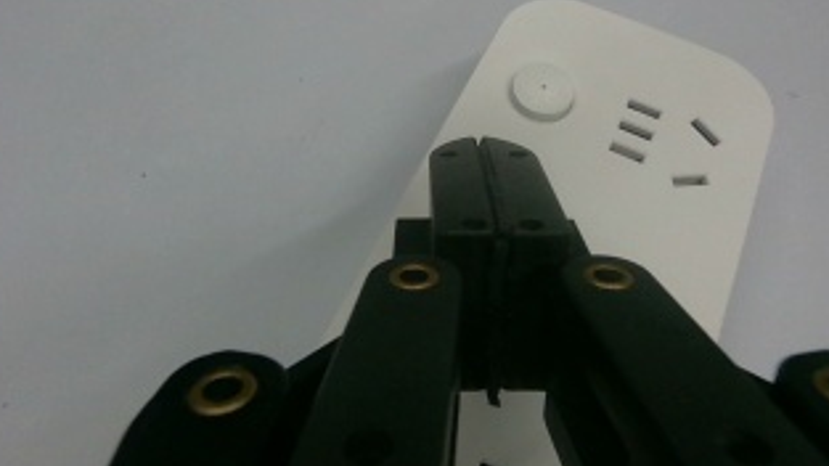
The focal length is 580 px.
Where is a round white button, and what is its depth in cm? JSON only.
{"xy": [541, 83], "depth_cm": 13.5}
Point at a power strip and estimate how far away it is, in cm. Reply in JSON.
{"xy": [636, 112], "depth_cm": 13.4}
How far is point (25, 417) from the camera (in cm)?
12.8
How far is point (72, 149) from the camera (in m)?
0.158
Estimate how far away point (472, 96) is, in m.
0.135
